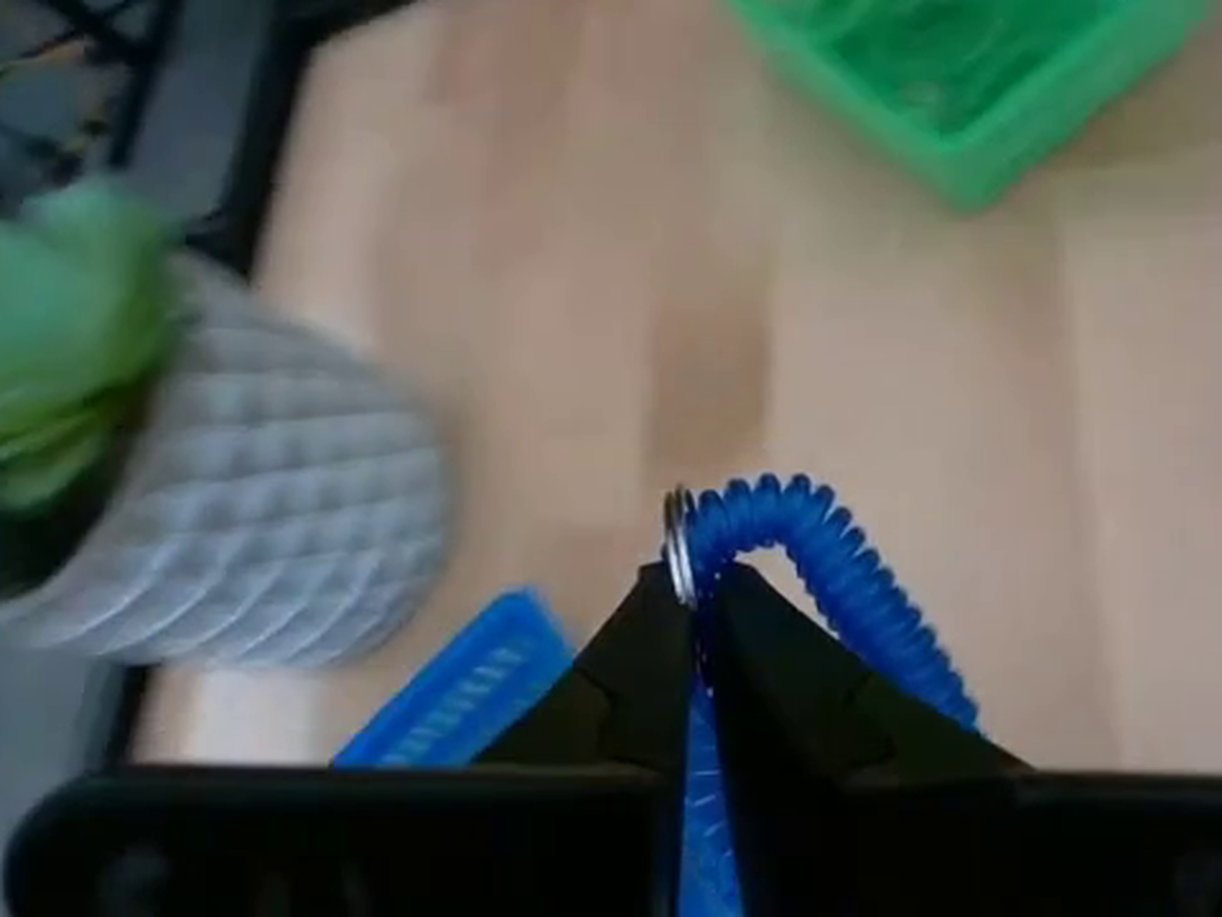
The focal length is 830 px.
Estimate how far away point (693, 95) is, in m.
0.35
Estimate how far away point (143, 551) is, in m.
0.23
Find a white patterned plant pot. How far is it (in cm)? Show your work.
Pixel: (260, 556)
Edges: (150, 661), (350, 354)
Apparent size = √((350 − 150)² + (661 − 354)²) = 366 px
Physical size ≈ 12.2 cm
Distance from the camera = focal length × physical size ÷ apparent size = 830 × 12.2 ÷ 366 = 27.7 cm
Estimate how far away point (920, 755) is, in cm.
6.1
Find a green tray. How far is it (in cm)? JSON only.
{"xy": [966, 80], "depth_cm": 28.1}
